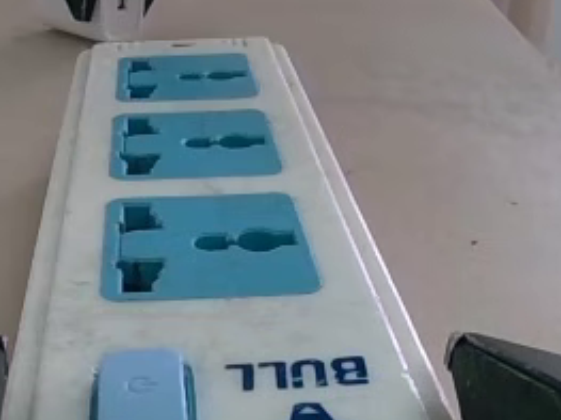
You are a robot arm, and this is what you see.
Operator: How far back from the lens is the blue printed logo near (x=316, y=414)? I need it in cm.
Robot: 10.2 cm.
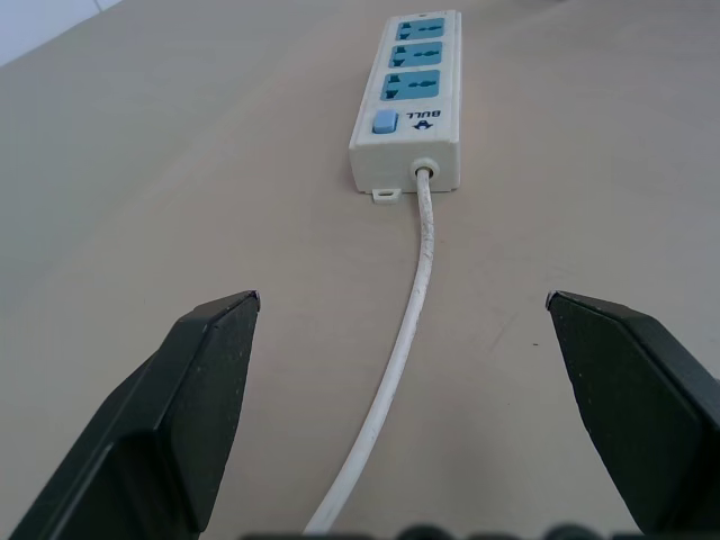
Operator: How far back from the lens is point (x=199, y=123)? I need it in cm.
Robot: 33.0 cm.
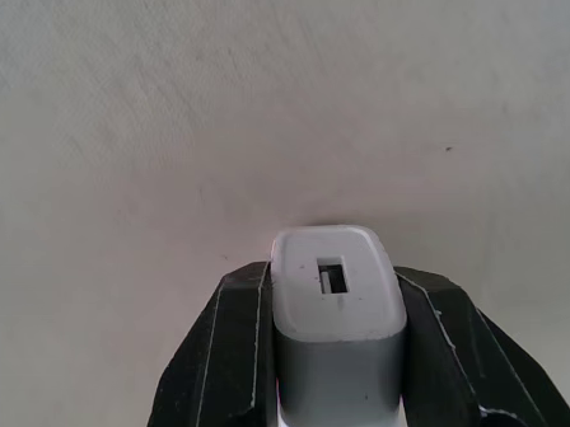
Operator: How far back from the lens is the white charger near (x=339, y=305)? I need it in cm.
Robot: 8.3 cm.
